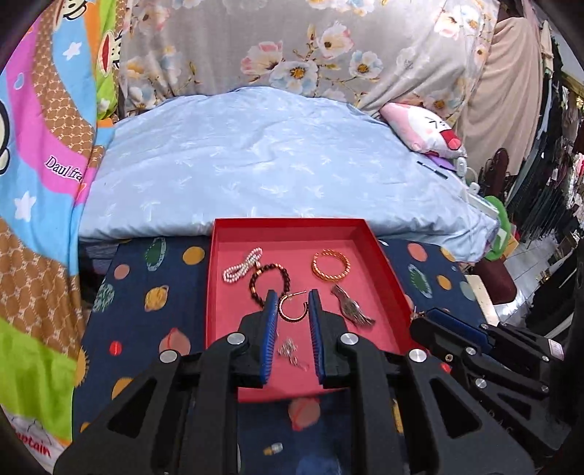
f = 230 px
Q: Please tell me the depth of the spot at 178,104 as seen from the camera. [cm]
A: 70.8 centimeters
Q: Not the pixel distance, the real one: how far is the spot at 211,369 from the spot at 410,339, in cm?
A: 26.4 centimeters
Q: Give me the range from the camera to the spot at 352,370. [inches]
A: 2.6 inches
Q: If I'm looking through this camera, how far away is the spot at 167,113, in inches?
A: 25.6 inches
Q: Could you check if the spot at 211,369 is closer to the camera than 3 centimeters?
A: no
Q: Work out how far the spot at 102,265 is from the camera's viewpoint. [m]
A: 0.297 meters
